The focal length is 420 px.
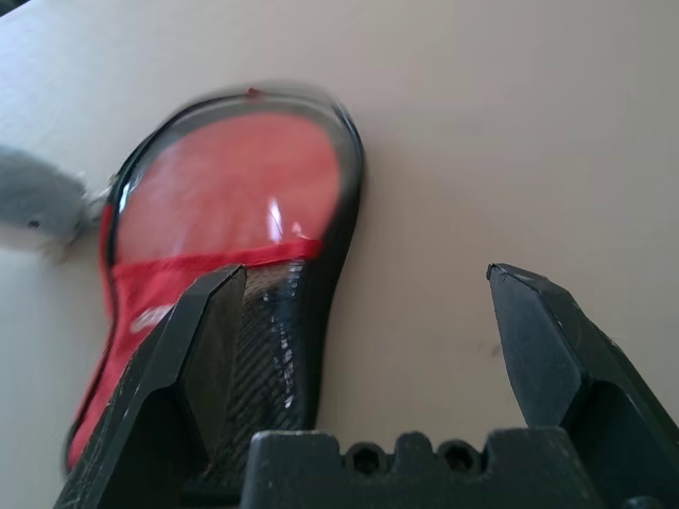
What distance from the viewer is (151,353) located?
0.266 feet

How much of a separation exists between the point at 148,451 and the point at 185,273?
0.187 meters

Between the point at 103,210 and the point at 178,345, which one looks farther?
the point at 103,210

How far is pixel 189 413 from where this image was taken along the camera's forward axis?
0.079 m

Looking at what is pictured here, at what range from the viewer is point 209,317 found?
0.301 ft

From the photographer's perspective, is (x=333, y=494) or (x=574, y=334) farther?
(x=574, y=334)

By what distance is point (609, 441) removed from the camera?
0.242 ft

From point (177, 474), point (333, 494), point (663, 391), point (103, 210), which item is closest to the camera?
point (333, 494)

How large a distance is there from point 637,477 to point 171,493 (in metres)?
0.079

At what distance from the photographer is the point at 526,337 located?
0.320 feet

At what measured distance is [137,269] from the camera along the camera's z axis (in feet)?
0.827

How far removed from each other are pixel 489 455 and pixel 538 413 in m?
0.037

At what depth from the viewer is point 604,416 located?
0.075 m

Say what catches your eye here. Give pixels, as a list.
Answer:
- case [233,190]

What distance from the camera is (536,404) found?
9.1 cm

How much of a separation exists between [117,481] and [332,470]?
0.032 metres

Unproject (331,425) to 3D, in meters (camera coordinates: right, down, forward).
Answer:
(-0.001, 0.079, 0.191)

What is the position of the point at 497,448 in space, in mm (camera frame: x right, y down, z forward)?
(24, 28, 61)
